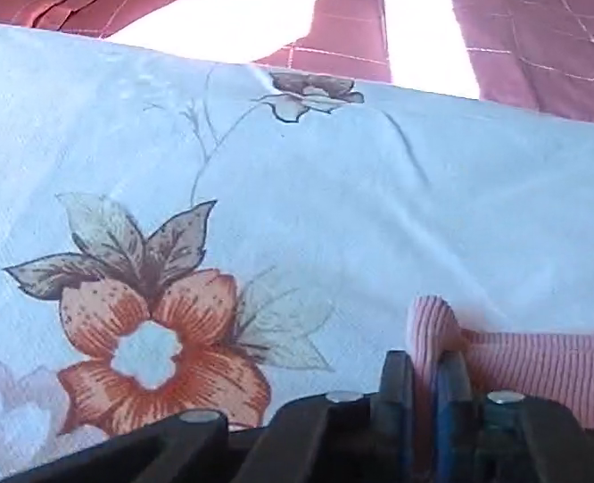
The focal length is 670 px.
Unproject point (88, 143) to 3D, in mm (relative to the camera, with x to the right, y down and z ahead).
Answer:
(-72, -32, 218)

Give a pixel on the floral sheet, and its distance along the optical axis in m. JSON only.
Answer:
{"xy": [84, 213], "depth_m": 0.194}

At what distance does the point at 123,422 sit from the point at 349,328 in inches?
2.44

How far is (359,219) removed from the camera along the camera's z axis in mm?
201

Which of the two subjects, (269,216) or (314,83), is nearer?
(269,216)

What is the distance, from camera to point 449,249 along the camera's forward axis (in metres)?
0.194

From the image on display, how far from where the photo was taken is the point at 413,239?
19.7 cm

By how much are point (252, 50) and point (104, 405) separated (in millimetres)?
864

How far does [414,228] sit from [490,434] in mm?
104

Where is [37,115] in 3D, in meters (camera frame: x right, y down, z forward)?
(-0.096, -0.044, 0.227)

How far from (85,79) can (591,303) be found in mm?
198

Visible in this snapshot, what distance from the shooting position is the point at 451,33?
0.930 metres

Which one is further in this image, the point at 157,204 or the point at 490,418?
the point at 157,204

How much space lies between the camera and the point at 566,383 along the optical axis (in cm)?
14.3

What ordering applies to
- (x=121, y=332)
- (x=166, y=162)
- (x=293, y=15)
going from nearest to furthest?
(x=121, y=332)
(x=166, y=162)
(x=293, y=15)

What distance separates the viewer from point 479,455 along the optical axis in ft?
0.335

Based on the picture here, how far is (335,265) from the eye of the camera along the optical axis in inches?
7.33

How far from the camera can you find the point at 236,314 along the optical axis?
0.172 metres
